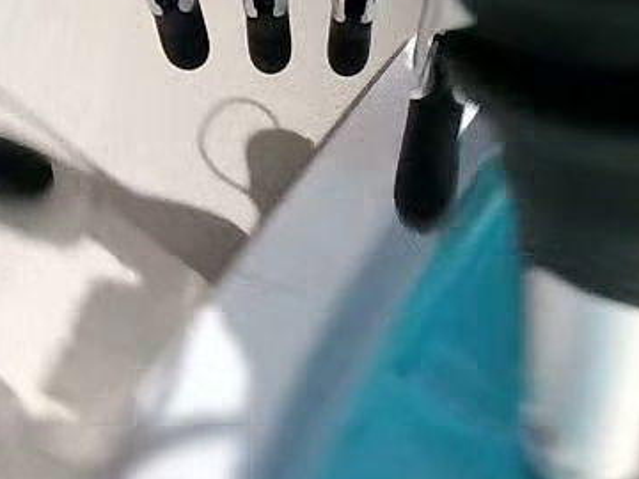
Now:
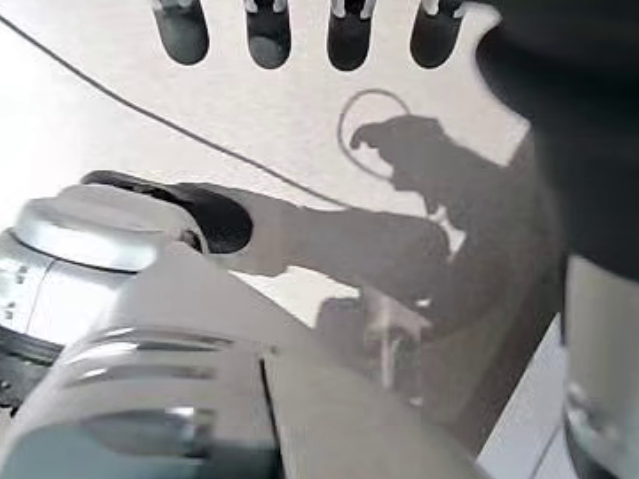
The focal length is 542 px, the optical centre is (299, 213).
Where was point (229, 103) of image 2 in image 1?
[58, 62]
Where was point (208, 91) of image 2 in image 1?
[36, 43]
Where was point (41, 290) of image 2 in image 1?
out of view
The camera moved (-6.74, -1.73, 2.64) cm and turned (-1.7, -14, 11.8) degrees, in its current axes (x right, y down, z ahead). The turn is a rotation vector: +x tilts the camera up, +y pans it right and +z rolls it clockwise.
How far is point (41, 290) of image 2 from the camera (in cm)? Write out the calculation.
Same point in image 1: out of view, so can't triangulate
Depth ≈ 24.6 cm
